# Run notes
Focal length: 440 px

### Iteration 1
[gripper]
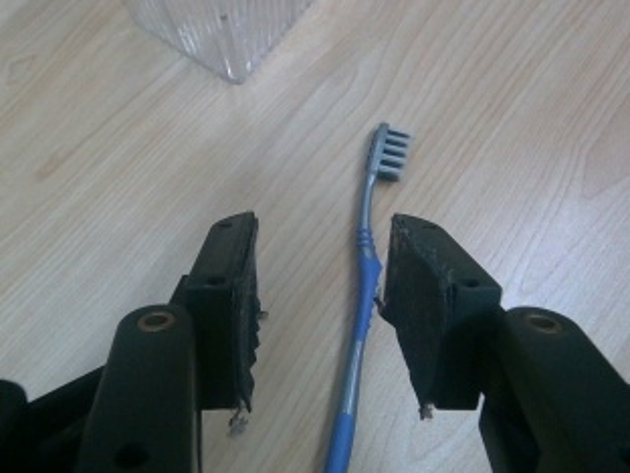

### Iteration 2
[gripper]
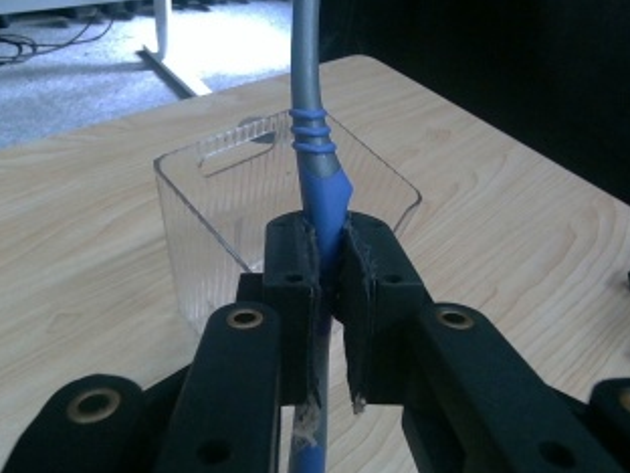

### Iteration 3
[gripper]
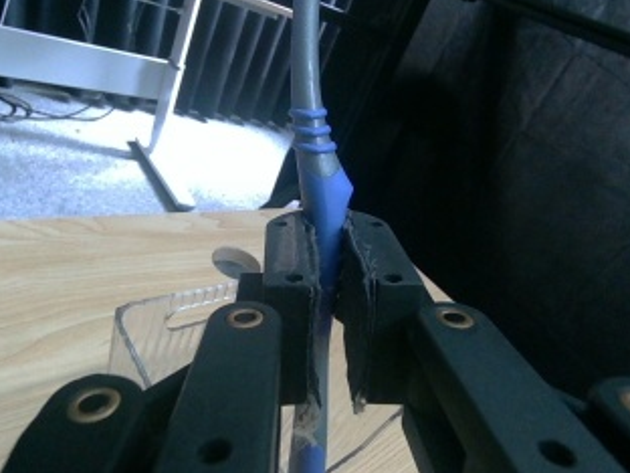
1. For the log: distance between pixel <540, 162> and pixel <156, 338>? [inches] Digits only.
48.1
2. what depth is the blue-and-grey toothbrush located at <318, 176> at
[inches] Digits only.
3.9
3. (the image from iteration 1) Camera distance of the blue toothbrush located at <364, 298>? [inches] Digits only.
7.9
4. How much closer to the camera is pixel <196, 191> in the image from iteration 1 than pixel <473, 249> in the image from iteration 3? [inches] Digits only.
43.9
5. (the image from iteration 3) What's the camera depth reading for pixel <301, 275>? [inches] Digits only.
3.2
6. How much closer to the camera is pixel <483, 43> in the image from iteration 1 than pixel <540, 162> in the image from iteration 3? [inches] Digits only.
37.4
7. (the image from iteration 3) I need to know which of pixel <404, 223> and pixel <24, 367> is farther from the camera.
pixel <404, 223>
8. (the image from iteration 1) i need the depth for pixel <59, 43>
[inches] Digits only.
9.3
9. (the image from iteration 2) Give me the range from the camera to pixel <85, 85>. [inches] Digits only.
59.6
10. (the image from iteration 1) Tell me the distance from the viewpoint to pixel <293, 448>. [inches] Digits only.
7.4
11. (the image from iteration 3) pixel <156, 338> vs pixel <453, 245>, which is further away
pixel <453, 245>
